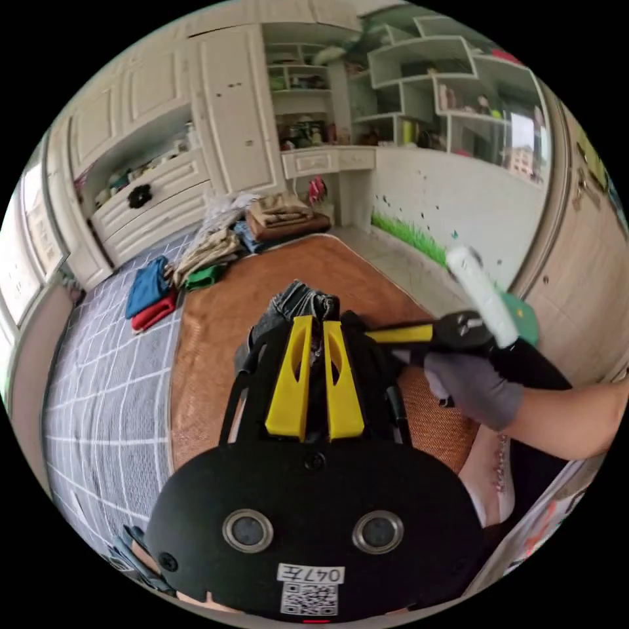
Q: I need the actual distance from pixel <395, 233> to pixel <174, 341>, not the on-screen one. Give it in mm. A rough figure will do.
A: 2478 mm
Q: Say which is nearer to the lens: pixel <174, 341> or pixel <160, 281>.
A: pixel <174, 341>
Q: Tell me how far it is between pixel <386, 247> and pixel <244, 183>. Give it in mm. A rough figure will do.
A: 1944 mm
